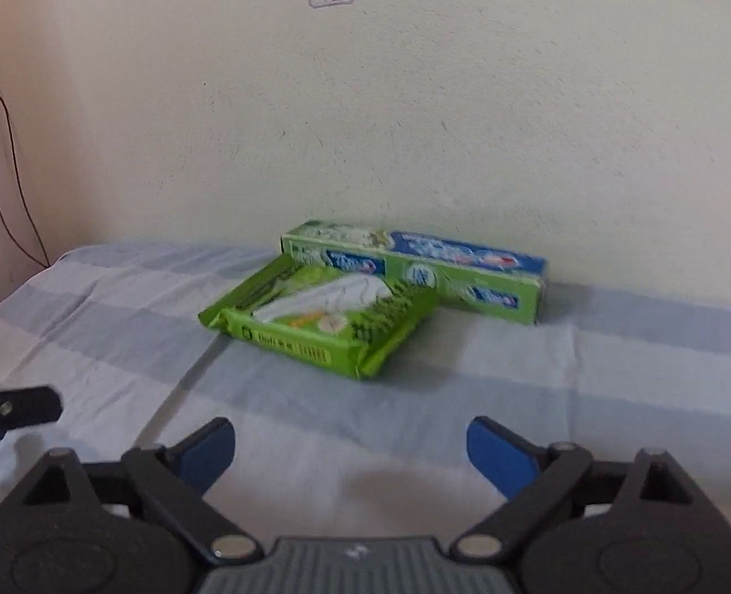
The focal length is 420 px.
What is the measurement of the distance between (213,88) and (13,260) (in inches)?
19.09

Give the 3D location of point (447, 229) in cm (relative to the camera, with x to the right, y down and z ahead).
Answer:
(6.1, -5.1, 30.3)

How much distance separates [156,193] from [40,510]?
0.398m

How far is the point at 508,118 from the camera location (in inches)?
9.57

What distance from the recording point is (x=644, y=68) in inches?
7.34

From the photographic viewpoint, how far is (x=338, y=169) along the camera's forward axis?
0.307m

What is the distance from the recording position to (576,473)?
7.4cm

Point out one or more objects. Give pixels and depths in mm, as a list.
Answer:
- striped bedsheet (513, 384): 196 mm
- wall (458, 110): 252 mm

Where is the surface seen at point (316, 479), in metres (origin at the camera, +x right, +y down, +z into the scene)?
(-0.020, 0.076, 0.160)

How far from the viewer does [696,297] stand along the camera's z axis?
9.74 inches

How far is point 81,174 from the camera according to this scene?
405 mm

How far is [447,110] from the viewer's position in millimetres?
255

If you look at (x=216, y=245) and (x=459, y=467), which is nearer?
(x=459, y=467)

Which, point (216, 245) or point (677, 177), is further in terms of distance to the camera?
point (216, 245)

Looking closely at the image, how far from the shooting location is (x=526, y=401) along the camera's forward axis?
0.607ft

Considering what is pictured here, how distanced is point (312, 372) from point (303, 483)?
7.1cm

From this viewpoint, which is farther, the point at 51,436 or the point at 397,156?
the point at 397,156

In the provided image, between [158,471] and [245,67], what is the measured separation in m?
0.302
